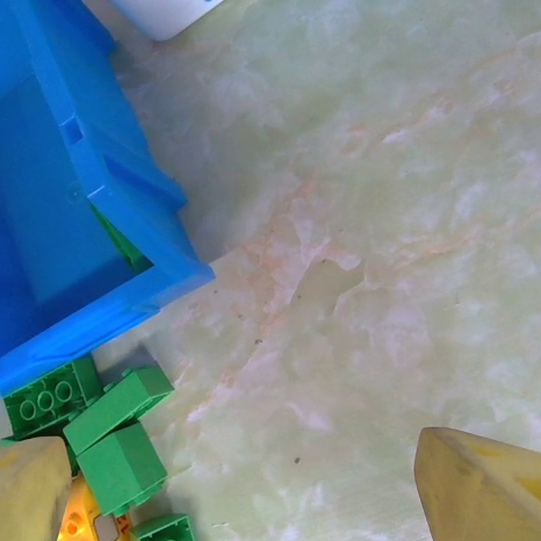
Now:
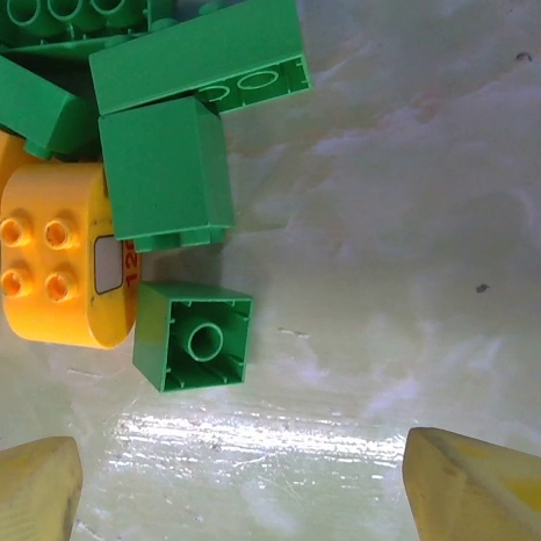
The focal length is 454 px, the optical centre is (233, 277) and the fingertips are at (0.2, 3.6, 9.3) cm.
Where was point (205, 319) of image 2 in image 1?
[165, 539]
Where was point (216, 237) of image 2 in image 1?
[155, 489]
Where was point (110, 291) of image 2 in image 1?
out of view
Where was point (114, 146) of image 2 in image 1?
[87, 468]
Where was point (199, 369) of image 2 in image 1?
out of view
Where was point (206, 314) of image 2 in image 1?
[165, 535]
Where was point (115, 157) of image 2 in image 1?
[89, 473]
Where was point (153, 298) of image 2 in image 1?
[134, 539]
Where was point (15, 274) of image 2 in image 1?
out of view
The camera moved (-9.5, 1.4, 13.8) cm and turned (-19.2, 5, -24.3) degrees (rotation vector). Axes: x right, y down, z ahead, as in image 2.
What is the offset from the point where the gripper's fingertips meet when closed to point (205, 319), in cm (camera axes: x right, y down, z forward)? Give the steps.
Same point in image 1: (165, 539)
Lens distortion: small
Corrected for the turn = (165, 539) rotated by (19.2, -5, 24.3) degrees = (71, 319)
Shift in x = 71 - 205 = -134 px
Pixels from centre = 71 - 233 = -162 px
Depth = (focal length * move right - pixels from centre * move ahead) / shift = (454 * (-9.5) - (-162) * 13.8) / (-134) = (-4313 - (-2235.6)) / (-134) = -2077.4 / (-134) = 15.5 cm
Right of the camera = (x - centre x) * depth / focal length = (205 - 233) * 15.5 / 454 = -1.0 cm
Down from the camera = (y - centre y) * depth / focal length = (319 - 277) * 15.5 / 454 = 1.4 cm
From the fingertips = (right, down, depth) - fingertips = (-1.0, 1.4, 15.5) - (0.2, 3.6, 9.3) = (-1.2, -2.2, 6.2) cm
Between the fingers? no
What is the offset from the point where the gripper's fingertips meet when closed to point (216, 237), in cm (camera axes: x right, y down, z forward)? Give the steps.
Same point in image 1: (155, 489)
Lens distortion: small
Corrected for the turn = (155, 489) rotated by (19.2, -5, 24.3) degrees = (76, 276)
Shift in x = 76 - 216 = -140 px
Pixels from centre = 76 - 233 = -157 px
Depth = (focal length * move right - pixels from centre * move ahead) / shift = (454 * (-9.5) - (-157) * 13.8) / (-140) = (-4313 - (-2166.6)) / (-140) = -2146.4 / (-140) = 15.3 cm
Right of the camera = (x - centre x) * depth / focal length = (216 - 233) * 15.3 / 454 = -0.6 cm
Down from the camera = (y - centre y) * depth / focal length = (237 - 277) * 15.3 / 454 = -1.3 cm
From the fingertips = (right, down, depth) - fingertips = (-0.6, -1.3, 15.3) - (0.2, 3.6, 9.3) = (-0.8, -4.9, 6.0) cm
Between the fingers? no
